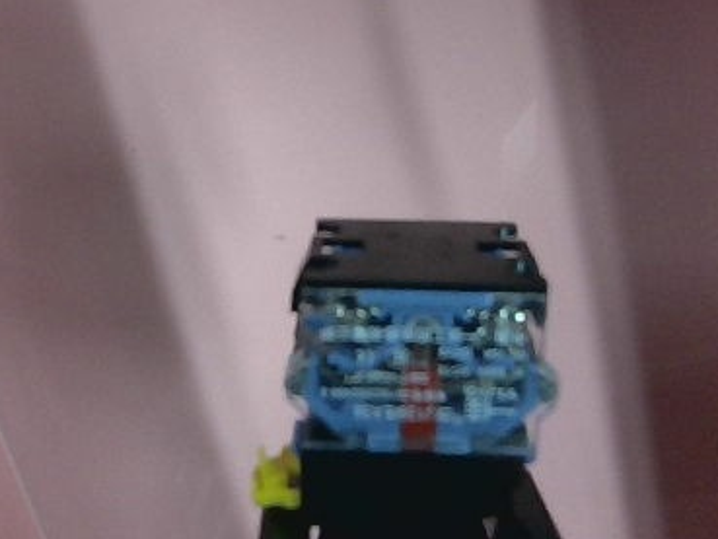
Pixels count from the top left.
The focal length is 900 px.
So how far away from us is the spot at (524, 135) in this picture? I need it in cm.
21.2 cm.
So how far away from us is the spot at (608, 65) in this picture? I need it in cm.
20.5 cm.
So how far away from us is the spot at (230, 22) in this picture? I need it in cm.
20.3 cm.
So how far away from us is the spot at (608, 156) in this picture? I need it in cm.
21.3 cm.
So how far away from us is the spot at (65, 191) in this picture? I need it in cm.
21.8 cm.
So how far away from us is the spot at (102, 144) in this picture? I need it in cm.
21.4 cm.
